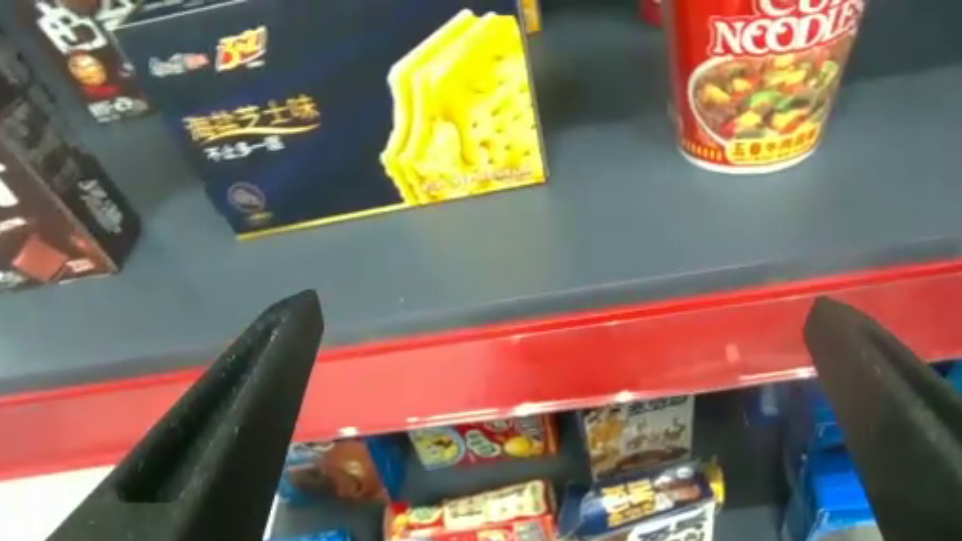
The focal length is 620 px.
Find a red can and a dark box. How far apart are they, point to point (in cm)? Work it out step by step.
Red can: pixel (762, 50), depth ≈ 23.4 cm
Dark box: pixel (21, 220), depth ≈ 28.6 cm
Offset in the image plane ≈ 32.9 cm
Depth offset = 28.6 - 23.4 = 5.2 cm
Distance = sqrt(offset in the image plane^2 + depth offset^2) = sqrt(32.9^2 + 5.2^2) = 33.3 cm
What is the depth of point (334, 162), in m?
0.29
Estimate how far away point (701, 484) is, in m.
0.46
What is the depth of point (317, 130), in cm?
27.7
